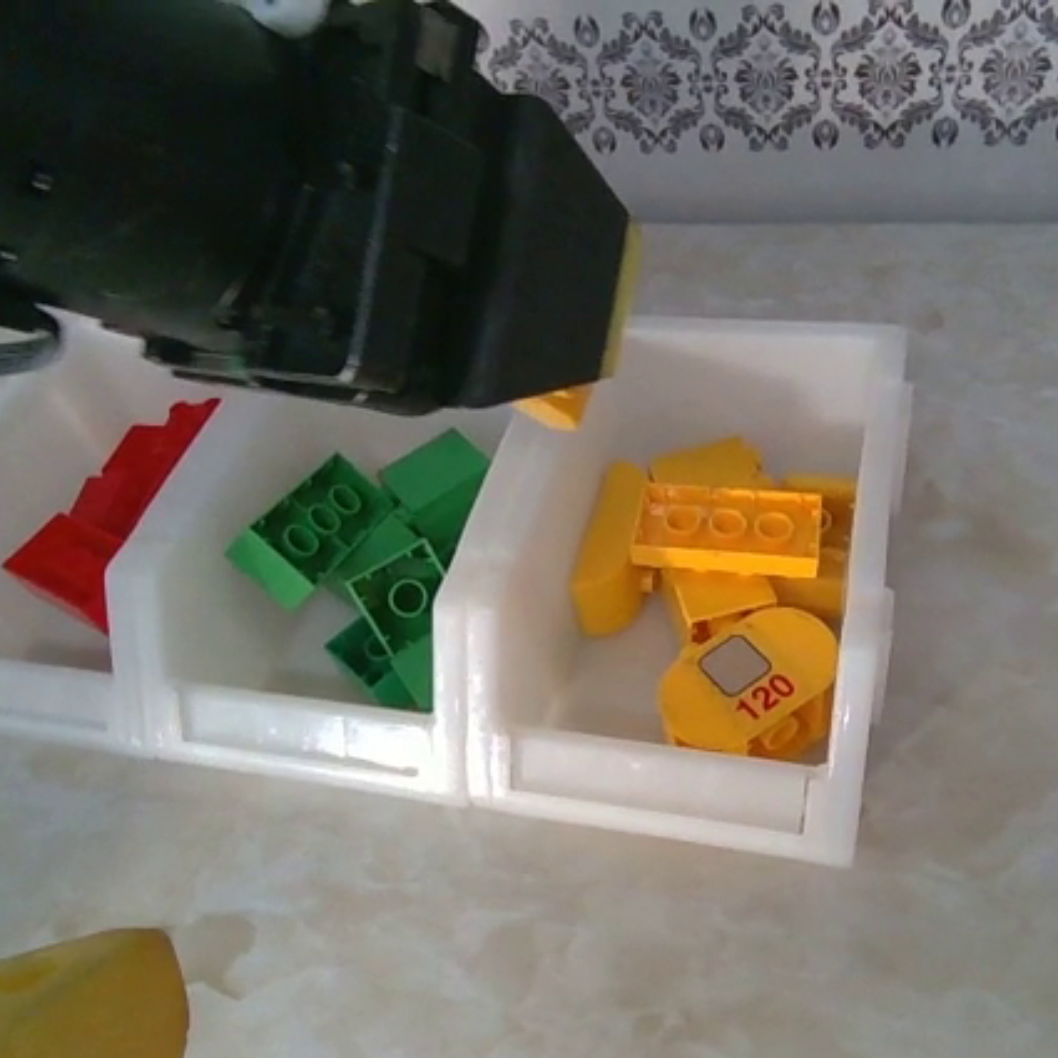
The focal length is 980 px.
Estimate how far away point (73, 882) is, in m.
0.346
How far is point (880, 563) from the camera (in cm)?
28.3
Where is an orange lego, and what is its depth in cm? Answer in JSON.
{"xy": [755, 533], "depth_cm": 33.5}
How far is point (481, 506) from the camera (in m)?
0.320
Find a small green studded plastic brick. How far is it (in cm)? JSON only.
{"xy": [290, 548], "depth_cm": 35.1}
